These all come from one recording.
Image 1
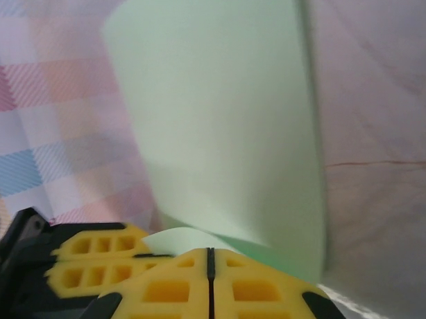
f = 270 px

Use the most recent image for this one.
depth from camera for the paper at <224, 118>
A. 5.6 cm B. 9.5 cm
B
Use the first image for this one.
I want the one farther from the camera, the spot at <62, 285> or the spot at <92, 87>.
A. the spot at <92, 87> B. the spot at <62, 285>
A
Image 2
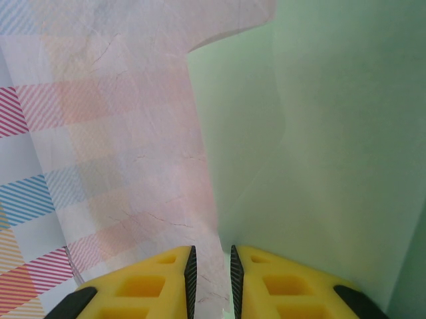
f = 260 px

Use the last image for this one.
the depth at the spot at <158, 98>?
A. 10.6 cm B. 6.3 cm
A
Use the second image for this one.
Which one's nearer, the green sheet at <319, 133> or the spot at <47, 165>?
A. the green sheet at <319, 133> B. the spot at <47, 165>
A
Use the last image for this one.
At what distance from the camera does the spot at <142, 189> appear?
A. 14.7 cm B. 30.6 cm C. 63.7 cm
A
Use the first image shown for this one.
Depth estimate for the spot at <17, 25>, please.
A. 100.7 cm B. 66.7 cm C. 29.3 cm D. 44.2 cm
C
